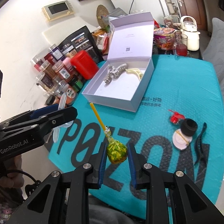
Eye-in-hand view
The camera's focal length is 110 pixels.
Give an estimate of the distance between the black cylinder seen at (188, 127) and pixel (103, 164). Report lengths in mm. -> Just about 218 millimetres.
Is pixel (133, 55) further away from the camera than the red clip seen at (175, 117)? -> yes
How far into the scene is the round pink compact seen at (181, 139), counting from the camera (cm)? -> Around 21.2 centimetres.
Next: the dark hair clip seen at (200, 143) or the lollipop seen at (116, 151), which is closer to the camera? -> The lollipop, by the look of it.
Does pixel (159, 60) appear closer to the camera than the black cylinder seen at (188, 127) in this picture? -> no
